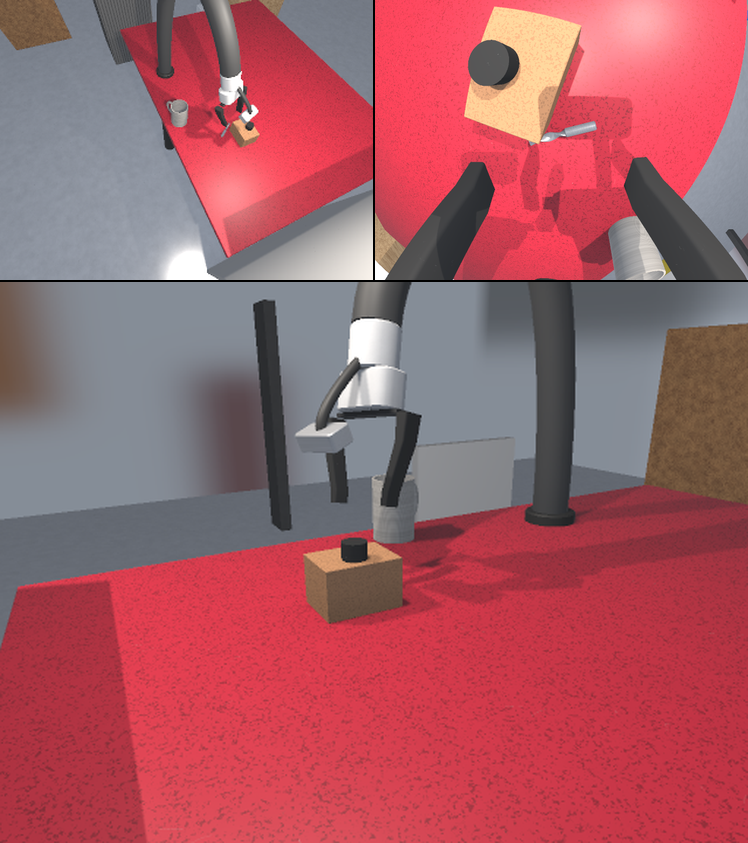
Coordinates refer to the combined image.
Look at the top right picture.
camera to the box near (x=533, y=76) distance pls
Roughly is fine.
0.11 m
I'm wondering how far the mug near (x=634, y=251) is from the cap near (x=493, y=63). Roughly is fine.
0.26 m
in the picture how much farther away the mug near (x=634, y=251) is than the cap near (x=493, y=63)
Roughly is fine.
0.08 m
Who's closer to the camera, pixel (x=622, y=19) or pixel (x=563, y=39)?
pixel (x=563, y=39)
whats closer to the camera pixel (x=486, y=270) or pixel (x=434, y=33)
pixel (x=434, y=33)
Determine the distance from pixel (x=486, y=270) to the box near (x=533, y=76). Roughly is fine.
0.54 m
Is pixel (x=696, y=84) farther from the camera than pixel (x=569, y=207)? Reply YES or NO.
NO
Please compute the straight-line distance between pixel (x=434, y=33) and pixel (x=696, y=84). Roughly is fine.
0.37 m
